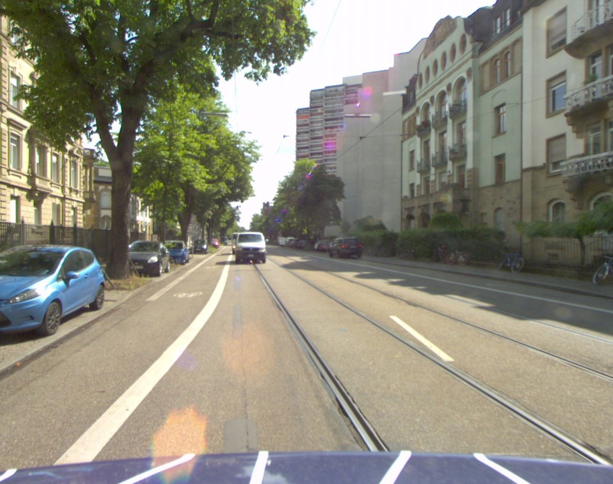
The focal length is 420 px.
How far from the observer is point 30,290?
252 inches

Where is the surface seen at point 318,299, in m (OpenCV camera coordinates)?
(0.26, 1.54, 11.33)

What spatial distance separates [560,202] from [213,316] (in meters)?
24.0

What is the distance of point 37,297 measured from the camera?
251 inches

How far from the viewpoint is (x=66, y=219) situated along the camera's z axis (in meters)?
31.8

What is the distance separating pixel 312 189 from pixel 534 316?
167 ft

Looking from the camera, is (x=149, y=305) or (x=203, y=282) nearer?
(x=149, y=305)

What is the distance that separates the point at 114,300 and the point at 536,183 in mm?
25441

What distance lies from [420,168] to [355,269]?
74.6ft

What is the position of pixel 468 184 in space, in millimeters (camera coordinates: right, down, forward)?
(12203, -4422, 33752)

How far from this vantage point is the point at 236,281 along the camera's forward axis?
50.8 feet

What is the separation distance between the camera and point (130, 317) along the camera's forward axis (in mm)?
8954

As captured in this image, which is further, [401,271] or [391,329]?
[401,271]

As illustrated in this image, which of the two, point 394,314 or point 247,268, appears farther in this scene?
point 247,268

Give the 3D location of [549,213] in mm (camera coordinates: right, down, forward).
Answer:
(14045, -1691, 26293)

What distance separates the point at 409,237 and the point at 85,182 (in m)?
29.1

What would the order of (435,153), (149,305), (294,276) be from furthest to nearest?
1. (435,153)
2. (294,276)
3. (149,305)

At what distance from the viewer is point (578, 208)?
2323 cm

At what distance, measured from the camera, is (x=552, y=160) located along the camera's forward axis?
26272mm

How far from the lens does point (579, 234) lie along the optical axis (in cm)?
1901

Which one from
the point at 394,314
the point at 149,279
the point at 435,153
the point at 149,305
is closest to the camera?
the point at 394,314

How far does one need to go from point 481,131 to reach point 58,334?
32413 millimetres

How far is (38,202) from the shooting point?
27889 mm
